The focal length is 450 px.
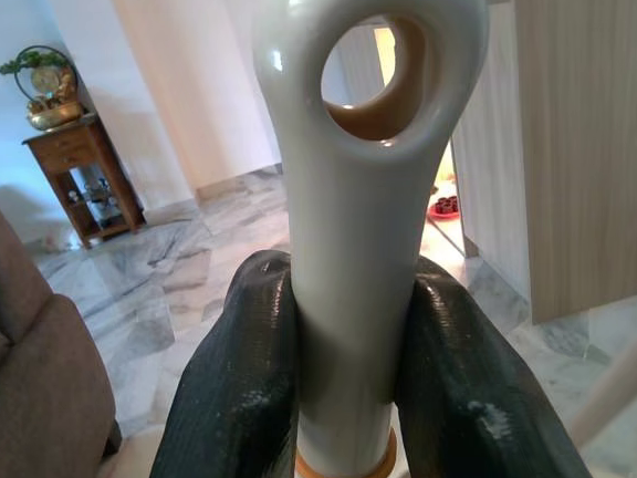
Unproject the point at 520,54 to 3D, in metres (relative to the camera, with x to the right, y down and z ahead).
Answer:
(0.391, -0.358, 0.879)

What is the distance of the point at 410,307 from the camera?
0.246 ft

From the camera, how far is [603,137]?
959 mm

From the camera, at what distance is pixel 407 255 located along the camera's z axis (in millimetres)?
68

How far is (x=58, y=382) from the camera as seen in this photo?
2.947ft

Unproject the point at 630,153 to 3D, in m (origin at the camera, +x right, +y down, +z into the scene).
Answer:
(0.675, -0.185, 0.982)

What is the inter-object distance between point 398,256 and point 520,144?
39.88 inches

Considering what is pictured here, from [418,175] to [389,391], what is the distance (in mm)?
44

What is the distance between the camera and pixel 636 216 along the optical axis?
3.471ft

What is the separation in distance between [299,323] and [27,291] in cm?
103.7

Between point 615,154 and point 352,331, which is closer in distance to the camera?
point 352,331

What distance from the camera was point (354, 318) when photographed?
7.0 cm

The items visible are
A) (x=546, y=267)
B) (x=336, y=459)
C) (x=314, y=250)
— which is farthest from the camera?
(x=546, y=267)

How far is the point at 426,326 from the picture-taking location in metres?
0.071

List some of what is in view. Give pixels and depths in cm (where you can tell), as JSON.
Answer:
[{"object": "brush handle", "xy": [357, 216], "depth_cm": 6.2}, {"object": "wooden side table", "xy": [80, 170]}]

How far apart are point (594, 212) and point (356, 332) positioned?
1153 mm

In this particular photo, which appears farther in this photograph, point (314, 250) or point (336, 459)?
point (336, 459)

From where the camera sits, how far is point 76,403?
3.106ft
